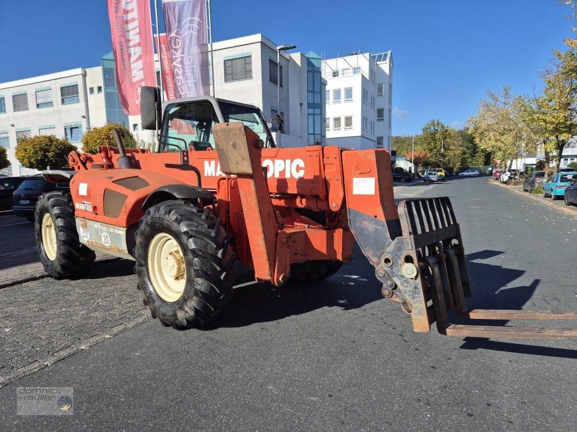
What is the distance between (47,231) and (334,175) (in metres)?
4.80

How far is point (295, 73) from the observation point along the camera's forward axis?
30.9 meters

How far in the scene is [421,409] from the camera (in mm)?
2594

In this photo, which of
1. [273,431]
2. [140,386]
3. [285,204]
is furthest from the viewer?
[285,204]

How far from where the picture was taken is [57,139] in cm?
2608

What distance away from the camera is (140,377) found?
3.00 metres

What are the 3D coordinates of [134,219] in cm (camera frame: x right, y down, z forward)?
(-173, 3, 440)

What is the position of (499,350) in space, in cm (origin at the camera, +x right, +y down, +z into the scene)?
(185, 118, 341)

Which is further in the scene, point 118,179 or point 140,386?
point 118,179

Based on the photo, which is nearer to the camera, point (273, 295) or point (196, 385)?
point (196, 385)

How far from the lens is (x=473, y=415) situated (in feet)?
8.33

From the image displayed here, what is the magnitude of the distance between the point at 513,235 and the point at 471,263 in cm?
362

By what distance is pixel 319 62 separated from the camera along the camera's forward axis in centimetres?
3281

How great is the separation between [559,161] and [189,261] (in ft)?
90.9

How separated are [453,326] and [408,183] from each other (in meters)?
44.0

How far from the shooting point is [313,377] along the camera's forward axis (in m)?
2.99

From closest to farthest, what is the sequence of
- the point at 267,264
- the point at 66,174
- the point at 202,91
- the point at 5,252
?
the point at 267,264 < the point at 66,174 < the point at 5,252 < the point at 202,91

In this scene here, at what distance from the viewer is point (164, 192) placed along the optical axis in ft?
13.8

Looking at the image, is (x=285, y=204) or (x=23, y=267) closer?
(x=285, y=204)

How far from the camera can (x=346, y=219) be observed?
403 centimetres

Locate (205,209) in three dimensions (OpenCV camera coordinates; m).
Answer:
(-0.78, -0.06, 3.70)

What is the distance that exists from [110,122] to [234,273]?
100 feet

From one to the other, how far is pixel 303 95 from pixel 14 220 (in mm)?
23448
